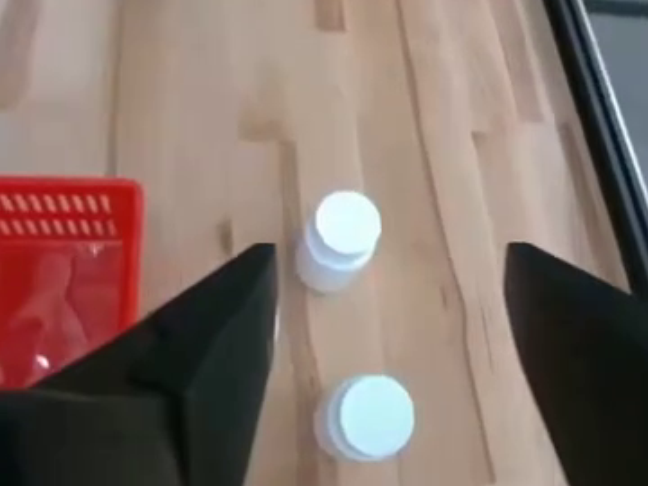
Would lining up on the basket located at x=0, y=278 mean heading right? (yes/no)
no
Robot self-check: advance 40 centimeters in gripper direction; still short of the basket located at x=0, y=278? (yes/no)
no
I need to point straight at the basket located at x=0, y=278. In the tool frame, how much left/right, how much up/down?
left 20.6 centimeters / down 11.4 centimeters
